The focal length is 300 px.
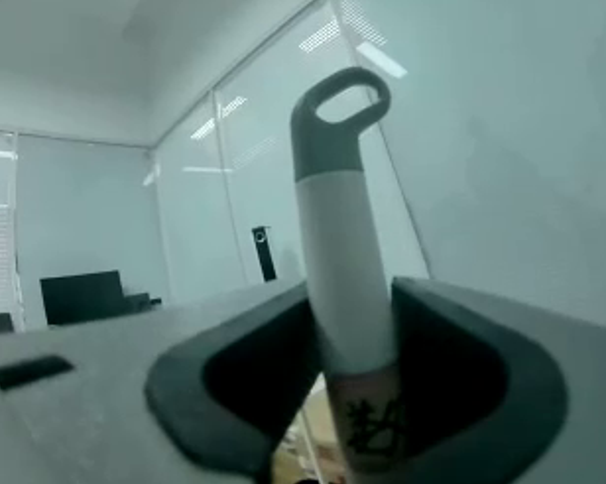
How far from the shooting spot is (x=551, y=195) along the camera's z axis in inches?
30.04

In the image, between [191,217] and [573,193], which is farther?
[191,217]

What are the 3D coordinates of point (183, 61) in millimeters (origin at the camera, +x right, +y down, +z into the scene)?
(-1061, -1390, 2147)

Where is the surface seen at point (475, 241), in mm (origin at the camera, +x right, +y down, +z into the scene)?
(609, 28, 980)

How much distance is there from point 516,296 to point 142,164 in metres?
2.865

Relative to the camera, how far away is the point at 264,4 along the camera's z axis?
147.3cm

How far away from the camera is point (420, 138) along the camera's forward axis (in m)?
1.034

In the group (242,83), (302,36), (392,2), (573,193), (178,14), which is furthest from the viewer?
(178,14)

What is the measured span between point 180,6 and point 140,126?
3.835 feet

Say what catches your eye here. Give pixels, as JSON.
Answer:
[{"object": "broom handle", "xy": [343, 225]}]

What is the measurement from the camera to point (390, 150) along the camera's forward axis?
112.9cm

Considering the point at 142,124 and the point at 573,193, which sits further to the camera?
the point at 142,124

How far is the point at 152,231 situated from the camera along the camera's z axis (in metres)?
2.577

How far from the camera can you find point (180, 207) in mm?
2354

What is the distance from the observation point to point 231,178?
186.1 centimetres

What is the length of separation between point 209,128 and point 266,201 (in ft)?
2.504

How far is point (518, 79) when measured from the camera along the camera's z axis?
2.402 ft

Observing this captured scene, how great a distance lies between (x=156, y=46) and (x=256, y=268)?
2.459m
